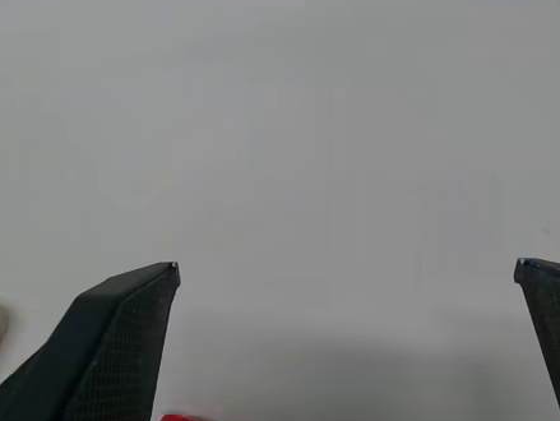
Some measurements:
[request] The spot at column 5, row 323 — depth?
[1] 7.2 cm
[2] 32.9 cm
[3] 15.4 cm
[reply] 3
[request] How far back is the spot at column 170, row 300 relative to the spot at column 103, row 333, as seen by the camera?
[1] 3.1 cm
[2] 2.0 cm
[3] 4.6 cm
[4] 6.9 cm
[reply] 1
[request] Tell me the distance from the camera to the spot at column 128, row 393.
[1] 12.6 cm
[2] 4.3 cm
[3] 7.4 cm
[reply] 3
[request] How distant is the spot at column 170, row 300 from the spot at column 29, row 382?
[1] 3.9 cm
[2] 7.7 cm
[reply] 1
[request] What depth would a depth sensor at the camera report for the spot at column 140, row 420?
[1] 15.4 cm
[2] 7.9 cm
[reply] 2
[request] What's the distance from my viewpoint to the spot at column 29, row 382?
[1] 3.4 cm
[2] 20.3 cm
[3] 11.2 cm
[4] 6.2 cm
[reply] 4
